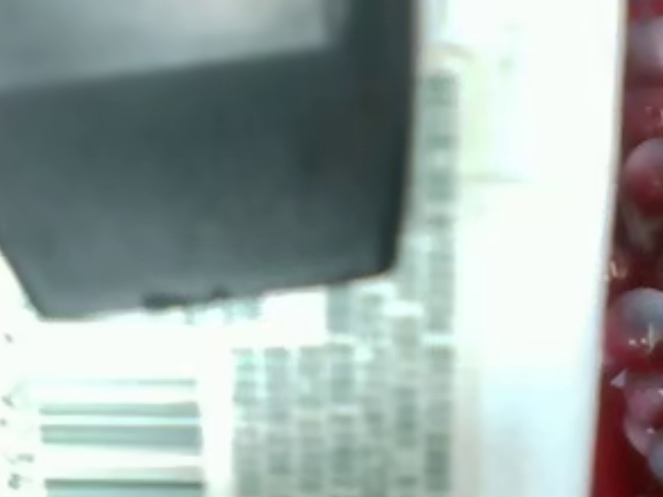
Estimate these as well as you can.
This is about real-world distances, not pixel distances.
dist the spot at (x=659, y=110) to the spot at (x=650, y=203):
0.028 m
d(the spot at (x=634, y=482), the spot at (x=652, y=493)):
0.013 m
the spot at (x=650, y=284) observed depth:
0.293 m
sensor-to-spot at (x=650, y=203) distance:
0.301 m
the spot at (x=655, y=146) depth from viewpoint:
0.305 m
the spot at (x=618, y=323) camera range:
0.287 m
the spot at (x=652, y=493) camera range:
0.296 m
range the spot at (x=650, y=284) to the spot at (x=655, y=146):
0.033 m
